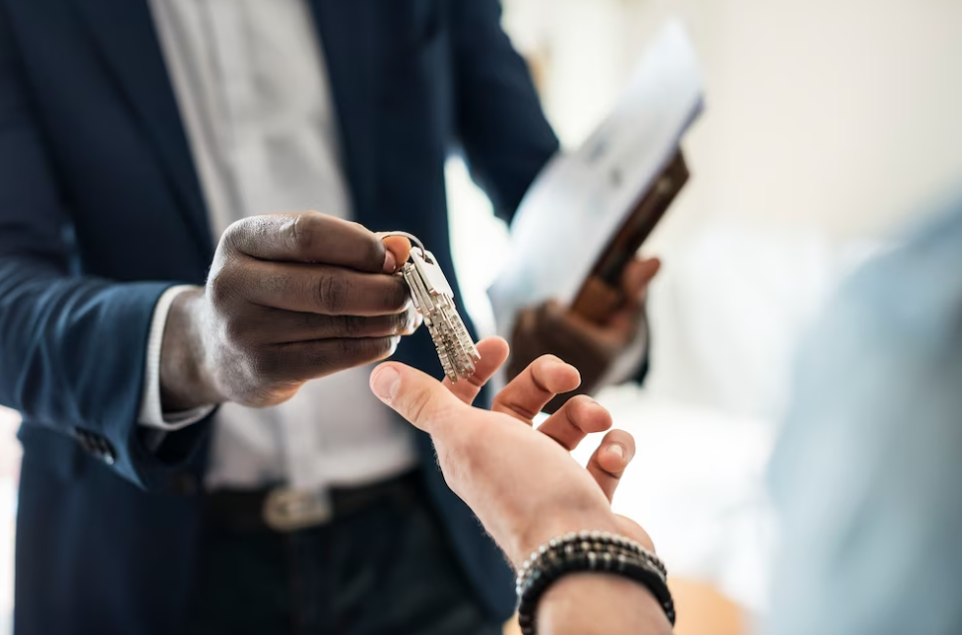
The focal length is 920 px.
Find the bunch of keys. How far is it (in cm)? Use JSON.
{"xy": [439, 312], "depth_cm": 40.9}
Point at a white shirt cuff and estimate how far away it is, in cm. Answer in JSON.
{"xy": [153, 374], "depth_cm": 49.7}
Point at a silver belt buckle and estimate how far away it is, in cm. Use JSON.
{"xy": [297, 509], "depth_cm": 67.1}
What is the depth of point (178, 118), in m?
0.585
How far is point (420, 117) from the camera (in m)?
0.666
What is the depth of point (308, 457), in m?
0.657
